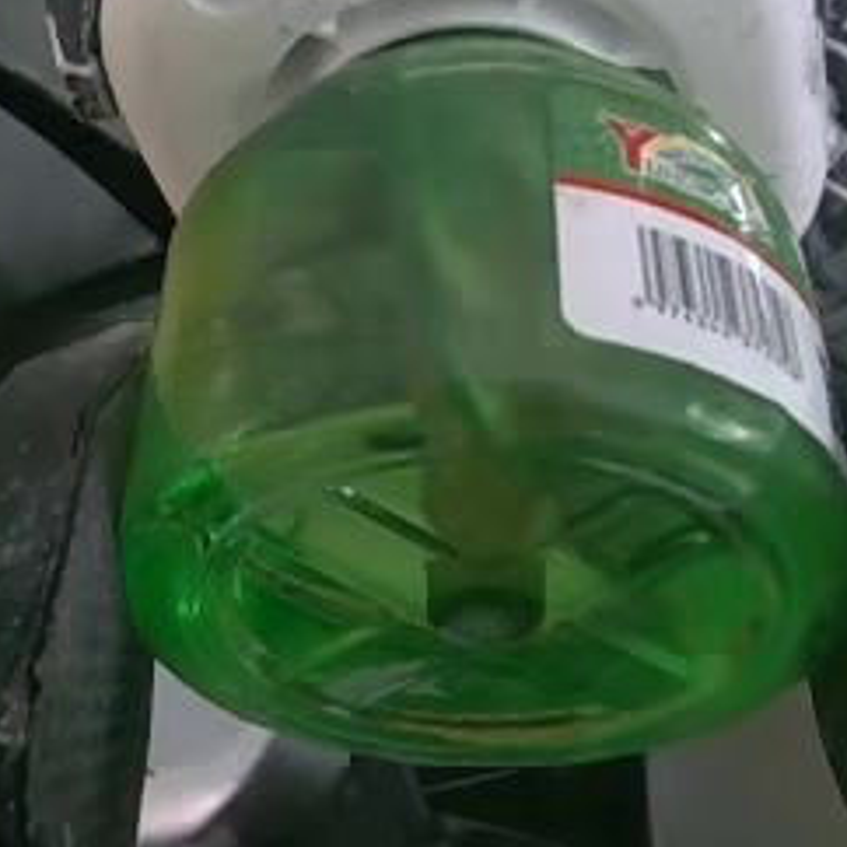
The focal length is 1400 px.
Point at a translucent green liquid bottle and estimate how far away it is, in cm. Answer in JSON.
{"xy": [484, 491], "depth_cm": 7.0}
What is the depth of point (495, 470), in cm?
6.8
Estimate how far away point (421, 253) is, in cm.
7.2
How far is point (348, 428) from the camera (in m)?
0.068
